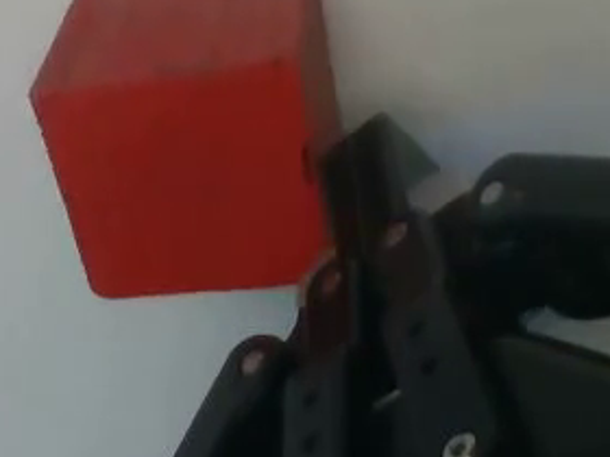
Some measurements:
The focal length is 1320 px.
closer one (point (70,303), point (57,16)):
point (57,16)
point (38,329) camera range:
33.2 cm
point (70,303) / point (57,16) distance:
7.7 cm
3D distance between point (38,329) and point (290,260):
11.7 cm
distance camera to point (290,260):
23.7 cm
sensor-to-point (107,153) distance:
22.9 cm
point (11,129) ↔ point (107,153) distance:
7.8 cm
